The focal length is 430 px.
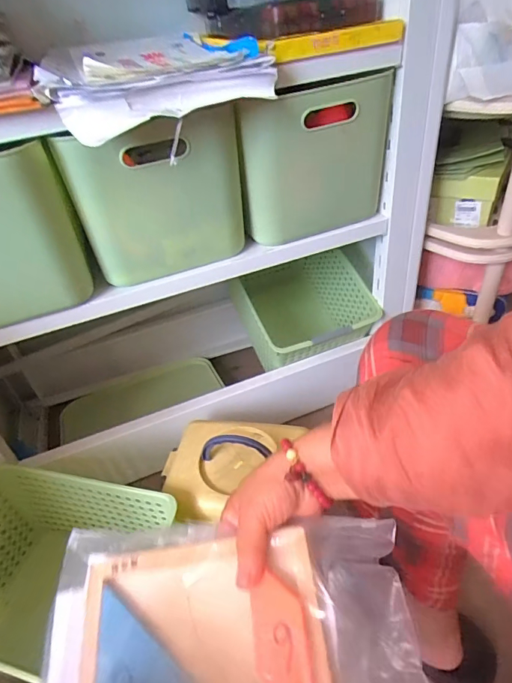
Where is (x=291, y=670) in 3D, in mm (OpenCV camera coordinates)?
(24, 220, 288)

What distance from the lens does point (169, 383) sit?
1.02 metres

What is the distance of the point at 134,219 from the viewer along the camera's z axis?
52.5 cm

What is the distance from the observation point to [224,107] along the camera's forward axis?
440 millimetres

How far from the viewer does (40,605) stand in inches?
25.77

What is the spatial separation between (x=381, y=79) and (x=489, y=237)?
0.989ft

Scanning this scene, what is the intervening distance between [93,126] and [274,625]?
45.7 cm

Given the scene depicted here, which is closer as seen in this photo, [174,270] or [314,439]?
[314,439]

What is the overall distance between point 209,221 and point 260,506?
0.38 meters

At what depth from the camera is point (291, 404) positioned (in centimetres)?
82.6

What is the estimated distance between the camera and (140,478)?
77.9cm

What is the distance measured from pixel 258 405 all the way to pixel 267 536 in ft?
1.51

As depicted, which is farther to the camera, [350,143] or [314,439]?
[350,143]

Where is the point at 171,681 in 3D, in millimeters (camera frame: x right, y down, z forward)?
(-60, 239, 303)

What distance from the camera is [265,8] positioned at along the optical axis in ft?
1.64

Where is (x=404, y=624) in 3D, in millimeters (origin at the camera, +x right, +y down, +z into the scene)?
(107, 203, 310)

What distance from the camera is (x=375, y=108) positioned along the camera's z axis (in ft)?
1.85

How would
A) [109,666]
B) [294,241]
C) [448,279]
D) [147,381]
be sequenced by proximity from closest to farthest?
[109,666], [294,241], [448,279], [147,381]

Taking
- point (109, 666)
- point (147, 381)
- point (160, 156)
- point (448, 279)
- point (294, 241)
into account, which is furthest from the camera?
point (147, 381)

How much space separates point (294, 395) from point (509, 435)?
0.55m

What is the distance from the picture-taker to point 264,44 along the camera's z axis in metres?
0.46

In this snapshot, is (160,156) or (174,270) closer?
(160,156)

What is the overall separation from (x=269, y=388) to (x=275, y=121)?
446 mm
